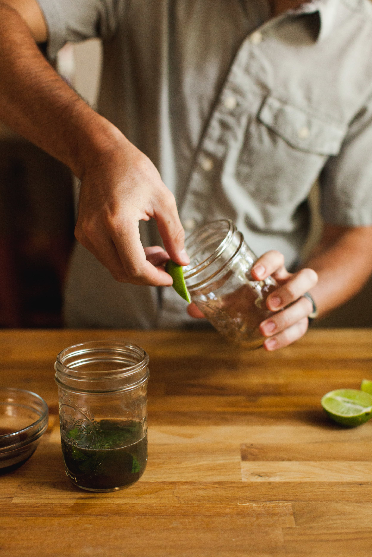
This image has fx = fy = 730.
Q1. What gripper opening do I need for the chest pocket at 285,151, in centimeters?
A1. 11.9 cm

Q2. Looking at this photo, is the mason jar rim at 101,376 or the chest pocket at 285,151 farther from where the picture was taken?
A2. the chest pocket

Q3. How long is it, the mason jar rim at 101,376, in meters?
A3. 0.083 m

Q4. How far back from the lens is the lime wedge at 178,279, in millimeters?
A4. 703 mm

